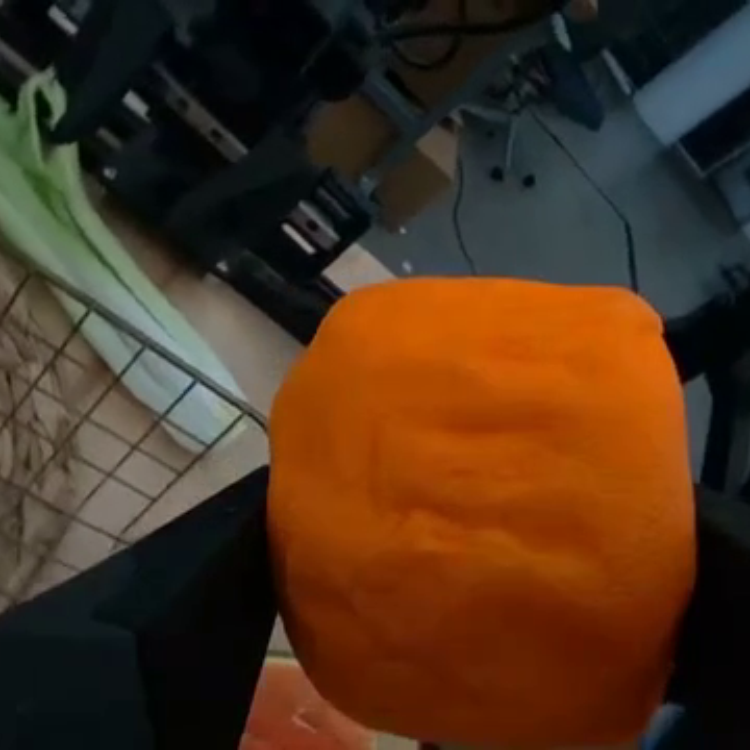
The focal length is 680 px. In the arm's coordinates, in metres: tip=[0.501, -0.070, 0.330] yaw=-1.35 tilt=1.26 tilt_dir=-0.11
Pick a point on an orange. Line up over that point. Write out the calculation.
Orange: pixel (486, 511)
Spot straight below the gripper: (467, 498)
Error right in the picture ≈ -0.014 m, after correcting for the viewing angle (in raw pixels, the point is right of the landing spot)
Error up in the picture ≈ -0.016 m
Picture right, in the arm's axes = (cos(yaw), sin(yaw)) = (cos(-1.35), sin(-1.35)) = (0.219, -0.976)
Picture up, in the arm's axes = (-sin(yaw), cos(yaw)) = (0.976, 0.219)
Move = error right × picture right + error up × picture up = -0.014 × (0.219, -0.976) + (-0.016) × (0.976, 0.219) = (-0.019, 0.010) m
Goal = tip + move = (0.501, -0.070) + (-0.019, 0.010) = (0.482, -0.060) m
Length of the move = √((-0.019)² + 0.010²) = 0.021 m
Lined up before moving (within 0.02 m)? 0.021 ≥ 0.02, so no
